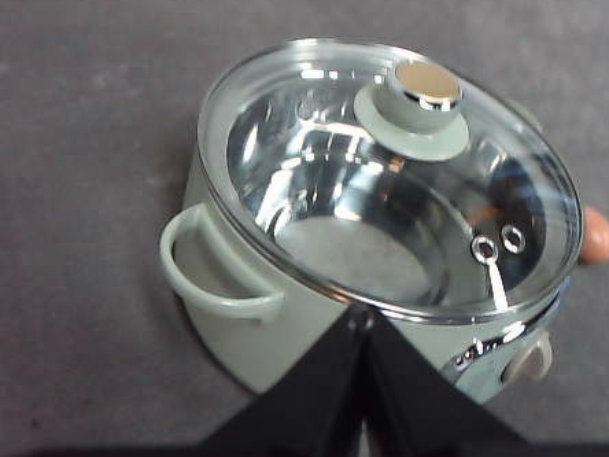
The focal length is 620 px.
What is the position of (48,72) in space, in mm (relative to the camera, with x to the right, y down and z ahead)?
(-225, -139, 570)

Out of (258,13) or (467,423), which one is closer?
(467,423)

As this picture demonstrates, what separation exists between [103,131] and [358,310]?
1.498 ft

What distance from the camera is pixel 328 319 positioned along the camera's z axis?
0.987ft

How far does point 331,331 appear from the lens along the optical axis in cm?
11.6

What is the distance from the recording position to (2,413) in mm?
366

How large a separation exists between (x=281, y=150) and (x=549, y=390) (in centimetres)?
26.2

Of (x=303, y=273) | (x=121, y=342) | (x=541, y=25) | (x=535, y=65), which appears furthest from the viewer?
(x=541, y=25)

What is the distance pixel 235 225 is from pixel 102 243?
0.183 meters

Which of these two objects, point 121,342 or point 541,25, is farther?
point 541,25

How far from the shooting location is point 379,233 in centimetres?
50.5

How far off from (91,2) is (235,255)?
0.458 meters

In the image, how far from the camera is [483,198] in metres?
0.441

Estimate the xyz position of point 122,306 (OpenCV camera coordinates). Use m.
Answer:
(-0.119, 0.051, 0.427)

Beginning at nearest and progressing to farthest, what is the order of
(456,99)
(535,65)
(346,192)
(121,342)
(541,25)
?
(456,99)
(121,342)
(346,192)
(535,65)
(541,25)

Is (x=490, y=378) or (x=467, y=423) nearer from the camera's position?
(x=467, y=423)

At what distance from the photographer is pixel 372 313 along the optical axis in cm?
12.3

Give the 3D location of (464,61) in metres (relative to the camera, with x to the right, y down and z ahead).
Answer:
(0.197, -0.207, 0.748)

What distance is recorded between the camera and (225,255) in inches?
12.56

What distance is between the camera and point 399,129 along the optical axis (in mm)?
334

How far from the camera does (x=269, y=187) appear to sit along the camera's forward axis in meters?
0.452

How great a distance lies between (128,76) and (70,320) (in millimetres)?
268

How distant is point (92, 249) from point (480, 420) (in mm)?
407
